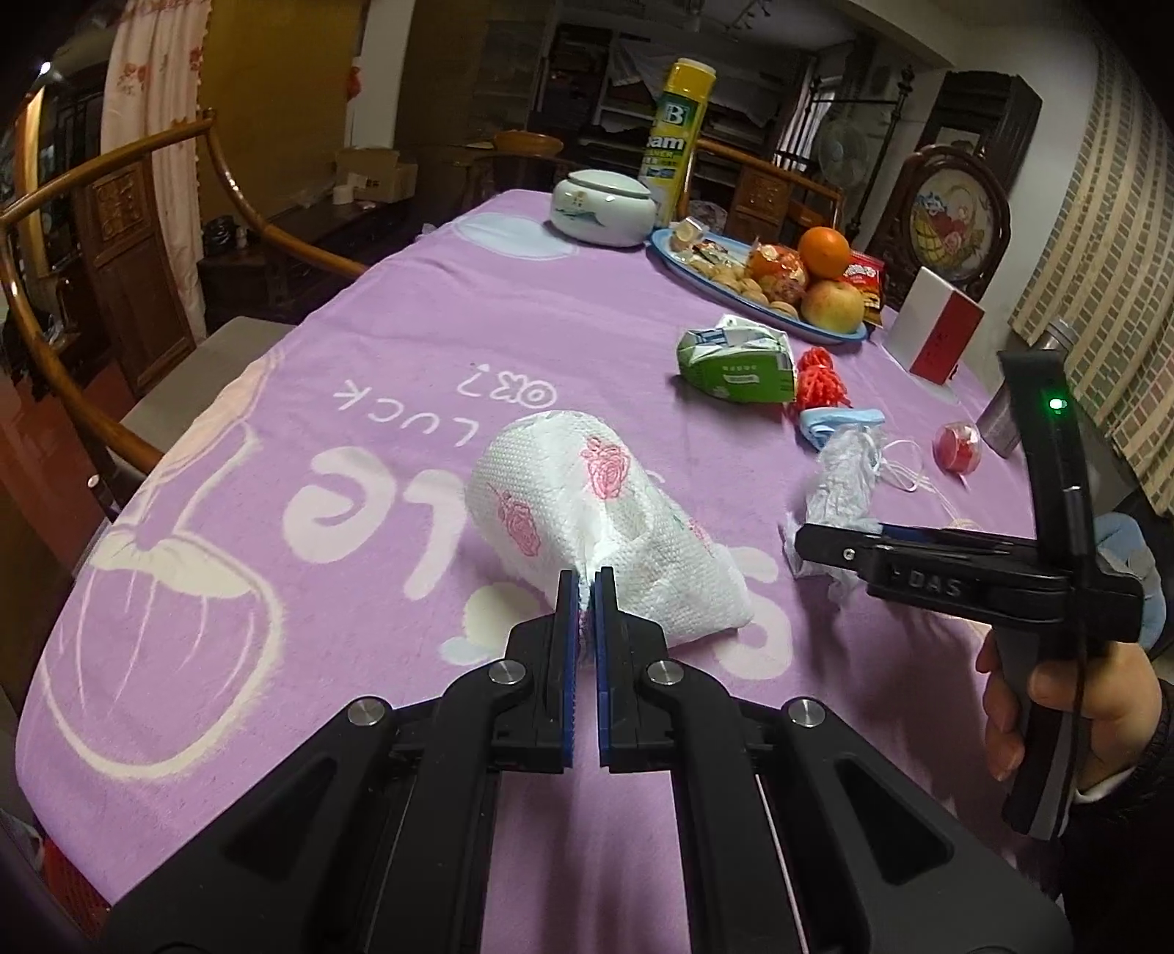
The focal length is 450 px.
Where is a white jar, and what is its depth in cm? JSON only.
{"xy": [596, 207], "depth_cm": 47.9}
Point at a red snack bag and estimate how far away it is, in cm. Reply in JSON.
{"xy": [866, 273], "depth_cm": 51.7}
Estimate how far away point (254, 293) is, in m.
1.160
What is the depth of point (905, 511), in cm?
27.8
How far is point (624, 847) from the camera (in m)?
0.113
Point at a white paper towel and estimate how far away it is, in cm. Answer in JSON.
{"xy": [556, 494], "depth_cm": 13.6}
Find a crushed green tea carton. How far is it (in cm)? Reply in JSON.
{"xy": [743, 362], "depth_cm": 28.4}
